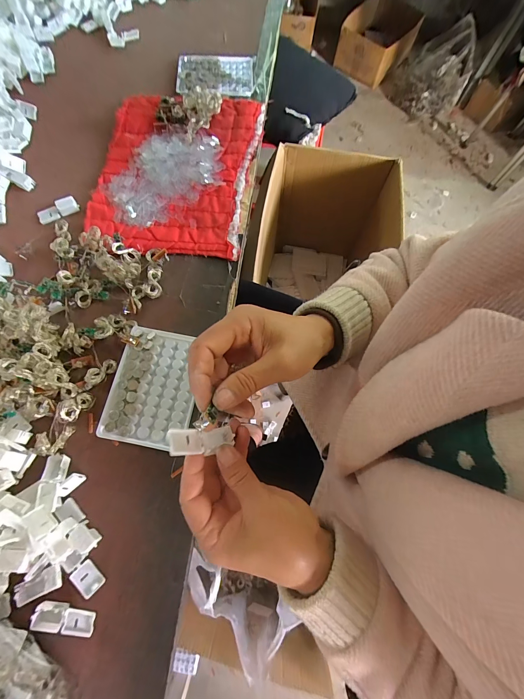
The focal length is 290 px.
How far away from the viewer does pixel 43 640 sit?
26.5cm

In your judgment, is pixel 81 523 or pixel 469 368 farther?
pixel 81 523

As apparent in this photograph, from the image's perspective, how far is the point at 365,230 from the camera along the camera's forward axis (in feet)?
3.33

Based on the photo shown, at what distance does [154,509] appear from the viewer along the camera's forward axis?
1.018 feet

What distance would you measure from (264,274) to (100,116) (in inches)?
26.17

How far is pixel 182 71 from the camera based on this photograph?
0.52 meters

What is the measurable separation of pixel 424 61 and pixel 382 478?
2.06 meters

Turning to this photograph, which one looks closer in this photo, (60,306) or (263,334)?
(263,334)

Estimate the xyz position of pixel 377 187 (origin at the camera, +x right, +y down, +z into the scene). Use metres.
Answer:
(0.336, -0.470, 0.851)

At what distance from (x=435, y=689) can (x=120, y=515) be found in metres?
0.30

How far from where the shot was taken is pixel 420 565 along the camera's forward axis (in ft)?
0.64

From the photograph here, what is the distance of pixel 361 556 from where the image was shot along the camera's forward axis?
24.0cm

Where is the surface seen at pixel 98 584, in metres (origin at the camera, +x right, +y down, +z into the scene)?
(-0.158, 0.228, 0.285)

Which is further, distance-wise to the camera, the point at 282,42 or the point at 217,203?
the point at 282,42

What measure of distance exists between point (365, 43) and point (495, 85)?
0.68 metres

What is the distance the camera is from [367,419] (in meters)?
0.23

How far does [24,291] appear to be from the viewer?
0.35 m

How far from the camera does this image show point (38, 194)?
0.43 m

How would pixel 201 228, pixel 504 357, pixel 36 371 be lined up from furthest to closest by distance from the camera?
pixel 201 228, pixel 36 371, pixel 504 357

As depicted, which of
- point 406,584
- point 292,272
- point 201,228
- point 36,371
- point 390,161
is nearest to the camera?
point 406,584

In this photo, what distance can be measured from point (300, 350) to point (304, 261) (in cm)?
94.5

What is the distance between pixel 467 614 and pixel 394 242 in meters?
1.06

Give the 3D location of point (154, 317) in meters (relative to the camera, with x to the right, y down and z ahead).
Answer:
(-0.136, -0.040, 0.373)
